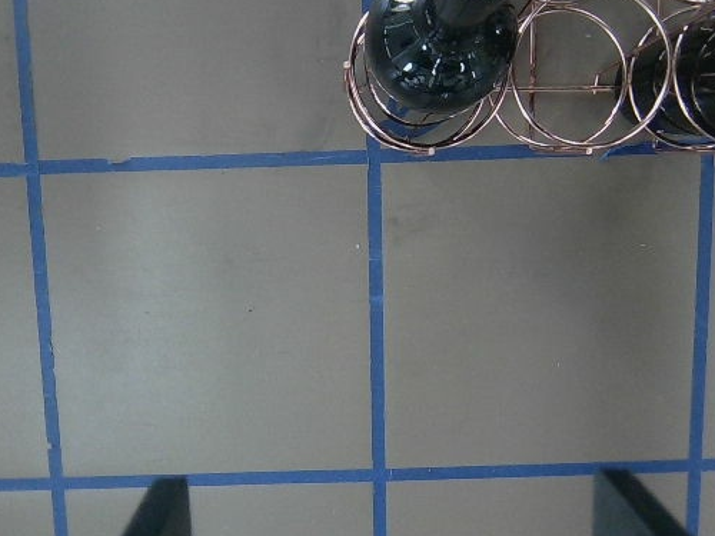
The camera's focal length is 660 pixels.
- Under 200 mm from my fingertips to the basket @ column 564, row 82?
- no
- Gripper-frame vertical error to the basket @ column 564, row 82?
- up 142 mm
